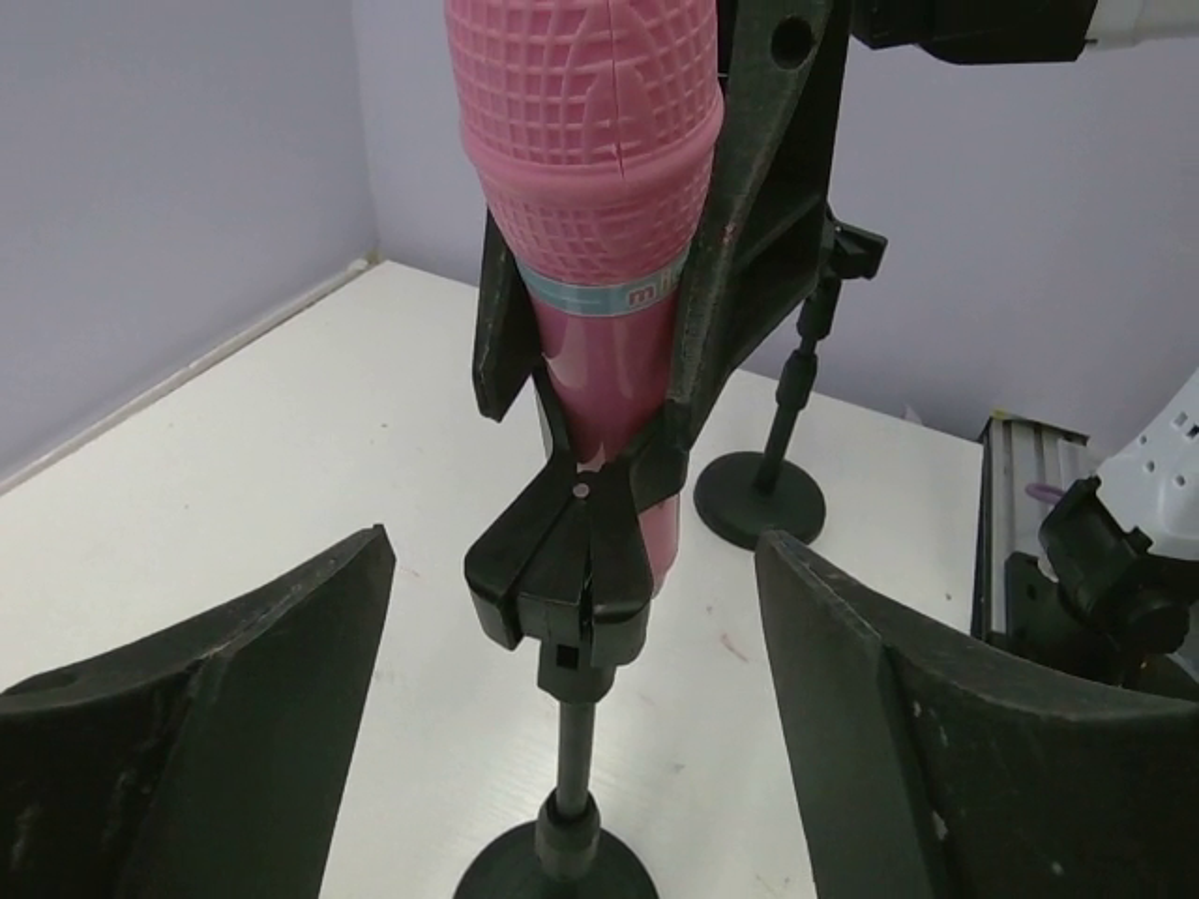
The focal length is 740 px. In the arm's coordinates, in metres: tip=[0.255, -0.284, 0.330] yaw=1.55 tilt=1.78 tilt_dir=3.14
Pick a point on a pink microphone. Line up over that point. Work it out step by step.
Pink microphone: pixel (592, 107)
Where the gripper would land: (570, 578)
Error right in the image: about -0.001 m
Error up in the image: about 0.012 m
Image right, in the arm's axes = (cos(yaw), sin(yaw)) = (cos(1.55), sin(1.55)) = (0.021, 1.000)
Image up, in the arm's axes = (-sin(yaw), cos(yaw)) = (-1.000, 0.021)
Move = error right * image right + error up * image up = -0.001 * (0.021, 1.000) + 0.012 * (-1.000, 0.021) = (-0.012, -0.001) m
Goal = tip + move = (0.255, -0.284) + (-0.012, -0.001) = (0.243, -0.285) m
Length of the move = sqrt((-0.012)^2 + (-0.001)^2) = 0.012 m
Lined up before the move (within 0.02 m)? 0.012 < 0.02, so yes
